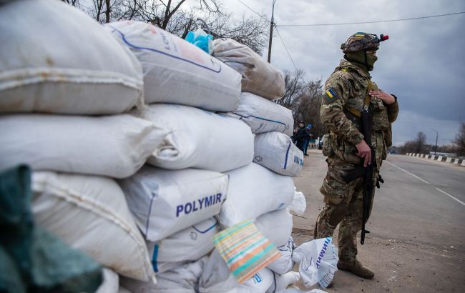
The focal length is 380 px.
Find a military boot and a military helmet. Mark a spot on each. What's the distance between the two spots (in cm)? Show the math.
Military boot: pixel (355, 268), depth ≈ 254.6 cm
Military helmet: pixel (363, 42), depth ≈ 264.2 cm
Gap across the image ≈ 153.5 cm
Depth gap = 264.2 - 254.6 = 9.6 cm
Distance = sqrt(gap across the image^2 + depth gap^2) = sqrt(153.5^2 + 9.6^2) = 153.8 cm
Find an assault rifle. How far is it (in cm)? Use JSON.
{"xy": [365, 170], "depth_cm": 257.6}
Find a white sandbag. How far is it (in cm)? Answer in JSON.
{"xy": [178, 68], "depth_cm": 154.1}
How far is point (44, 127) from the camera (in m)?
1.138
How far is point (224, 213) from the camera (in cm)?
163.5
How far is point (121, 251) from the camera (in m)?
1.271
